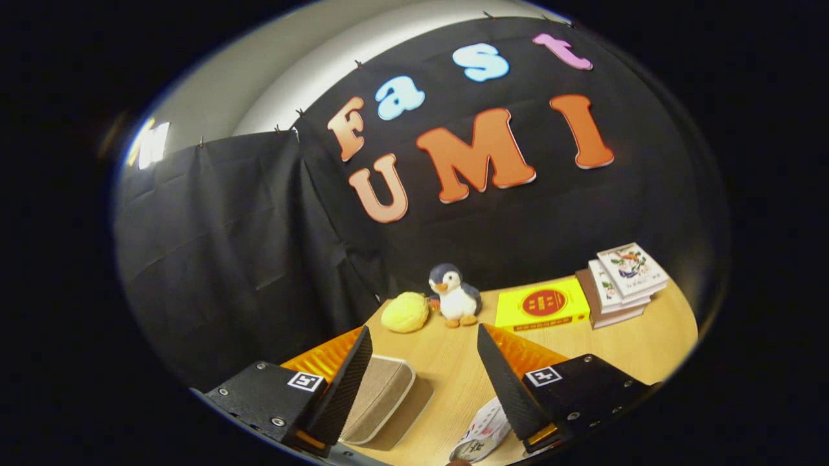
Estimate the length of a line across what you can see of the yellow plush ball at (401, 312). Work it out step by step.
Actual span ~ 15.6 cm
Edges: (382, 312), (430, 312)
Span in the image = 430 - 382 = 48 px
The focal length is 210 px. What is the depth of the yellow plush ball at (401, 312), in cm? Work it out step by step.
Distance from the camera = focal length * actual span / span in the image = 210 * 15.6 / 48 = 68.2 cm
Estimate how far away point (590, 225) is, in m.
0.549
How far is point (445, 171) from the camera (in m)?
0.732
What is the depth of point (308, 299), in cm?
94.1
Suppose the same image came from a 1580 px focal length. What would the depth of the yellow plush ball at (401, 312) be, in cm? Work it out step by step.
Distance from the camera = focal length * actual span / span in the image = 1580 * 15.6 / 48 = 513.5 cm
